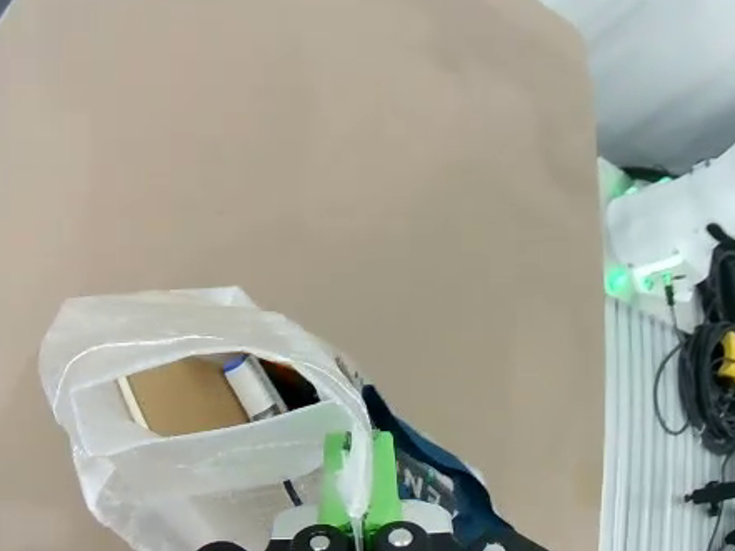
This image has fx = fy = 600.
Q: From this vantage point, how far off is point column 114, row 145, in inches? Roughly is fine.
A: 15 in or so.
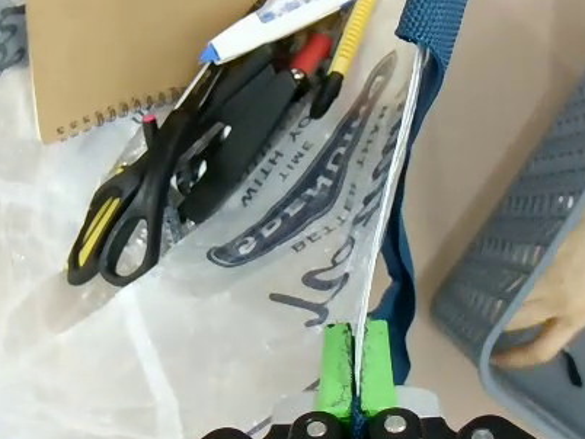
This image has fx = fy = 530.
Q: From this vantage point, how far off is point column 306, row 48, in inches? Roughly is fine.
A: 11 in or so.
